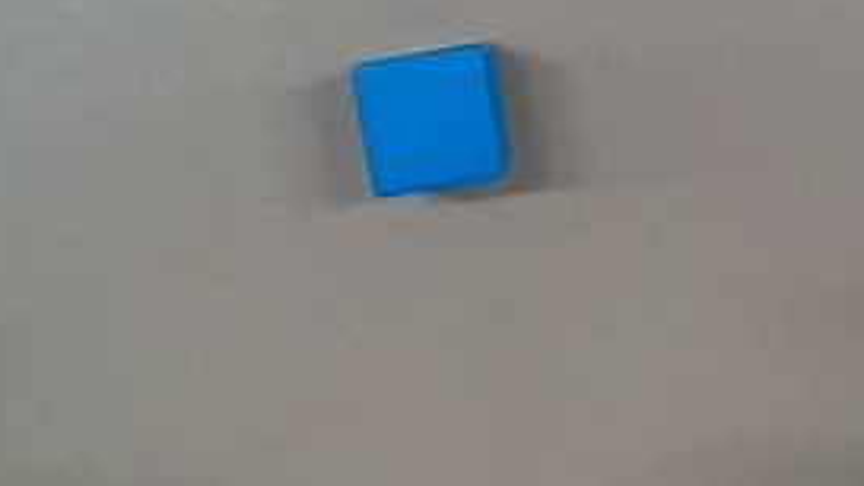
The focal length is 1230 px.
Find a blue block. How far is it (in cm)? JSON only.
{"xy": [430, 106], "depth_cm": 44.5}
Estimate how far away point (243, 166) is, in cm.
50.4
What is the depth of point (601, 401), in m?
0.517
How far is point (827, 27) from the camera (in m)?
0.483
